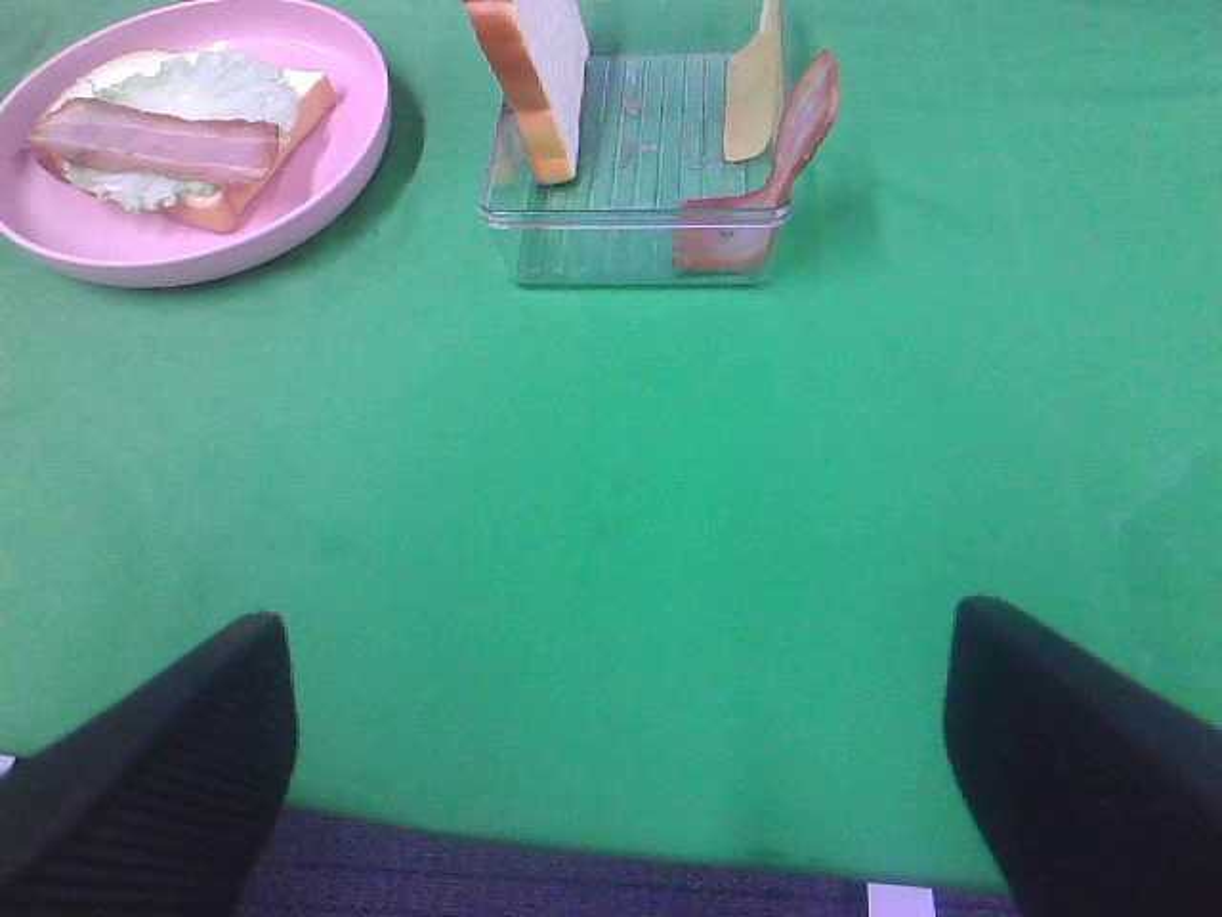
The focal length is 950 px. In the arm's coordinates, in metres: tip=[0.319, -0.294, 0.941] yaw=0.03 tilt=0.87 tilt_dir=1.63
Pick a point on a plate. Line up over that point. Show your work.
Plate: at (90, 239)
Where the gripper would land: (622, 842)
Error right in the image ≈ -0.254 m
Error up in the image ≈ 0.276 m
Image right, in the arm's axes = (cos(yaw), sin(yaw)) = (cos(0.03), sin(0.03)) = (1.000, 0.030)
Image up, in the arm's axes = (-sin(yaw), cos(yaw)) = (-0.030, 1.000)
Move = error right × image right + error up × image up = -0.254 × (1.000, 0.030) + 0.276 × (-0.030, 1.000) = (-0.262, 0.268) m
Target = tip + move = (0.319, -0.294) + (-0.262, 0.268) = (0.057, -0.026) m
Distance to move = √((-0.262)² + 0.268²) = 0.375 m
Already lined up (within 0.02 m)? 0.375 ≥ 0.02, so no
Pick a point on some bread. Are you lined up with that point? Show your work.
Bread: at (531, 39)
Where the gripper would land: (622, 842)
Error right in the image ≈ -0.034 m
Error up in the image ≈ 0.318 m
Image right, in the arm's axes = (cos(yaw), sin(yaw)) = (cos(0.03), sin(0.03)) = (1.000, 0.030)
Image up, in the arm's axes = (-sin(yaw), cos(yaw)) = (-0.030, 1.000)
Move = error right × image right + error up × image up = -0.034 × (1.000, 0.030) + 0.318 × (-0.030, 1.000) = (-0.044, 0.317) m
Target = tip + move = (0.319, -0.294) + (-0.044, 0.317) = (0.275, 0.023) m
Distance to move = √((-0.044)² + 0.317²) = 0.320 m
Lined up (within 0.02 m)? 0.320 ≥ 0.02, so no
